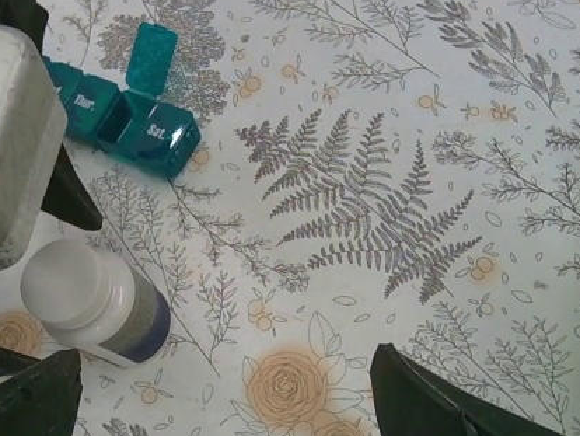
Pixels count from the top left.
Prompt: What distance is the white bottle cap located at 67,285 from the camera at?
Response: 24.0 cm

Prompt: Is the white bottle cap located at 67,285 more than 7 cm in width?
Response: no

